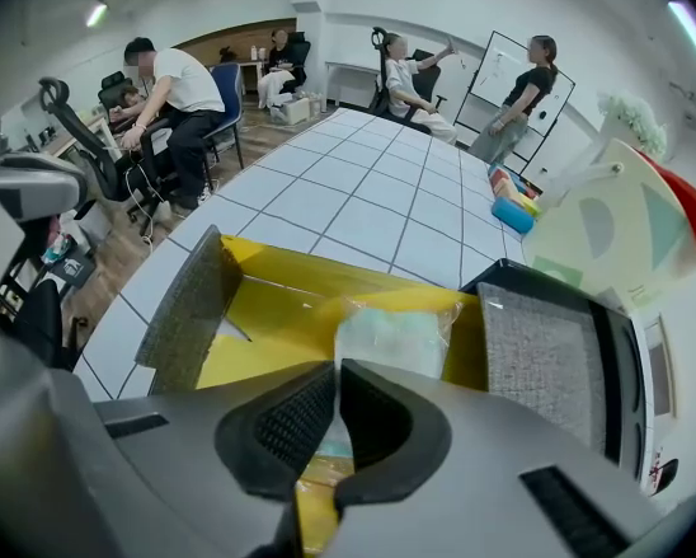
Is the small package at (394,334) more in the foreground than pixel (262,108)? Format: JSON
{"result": true}
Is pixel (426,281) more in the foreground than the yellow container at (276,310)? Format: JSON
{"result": false}
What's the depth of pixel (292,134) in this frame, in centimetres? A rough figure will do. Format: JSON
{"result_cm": 176}
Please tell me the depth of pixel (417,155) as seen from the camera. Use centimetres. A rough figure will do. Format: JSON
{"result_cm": 28}
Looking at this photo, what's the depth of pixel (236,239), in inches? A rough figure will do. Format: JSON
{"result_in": 4}
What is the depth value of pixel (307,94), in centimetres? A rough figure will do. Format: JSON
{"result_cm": 183}
